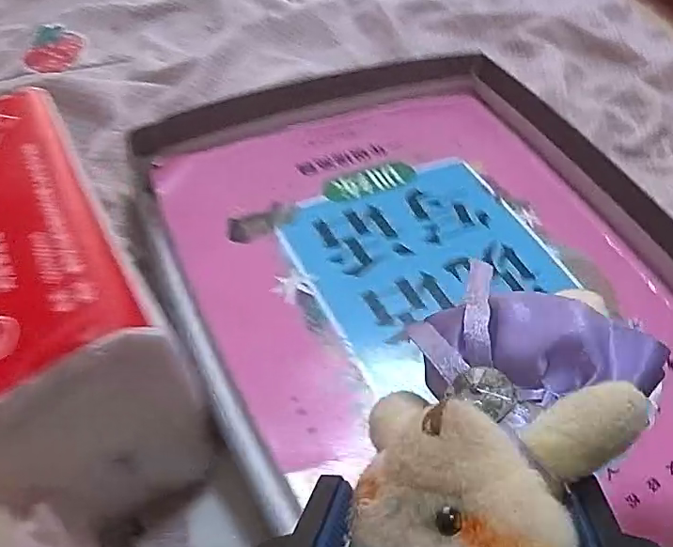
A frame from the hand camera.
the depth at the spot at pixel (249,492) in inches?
Approx. 7.7 in
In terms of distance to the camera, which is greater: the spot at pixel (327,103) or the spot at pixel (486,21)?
The spot at pixel (486,21)
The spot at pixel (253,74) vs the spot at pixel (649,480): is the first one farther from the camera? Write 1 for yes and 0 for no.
1
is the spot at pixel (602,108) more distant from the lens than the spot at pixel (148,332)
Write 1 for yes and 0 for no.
1
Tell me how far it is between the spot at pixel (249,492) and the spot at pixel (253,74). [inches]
Approx. 11.4 in
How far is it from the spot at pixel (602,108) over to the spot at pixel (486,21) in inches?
Approx. 5.5 in
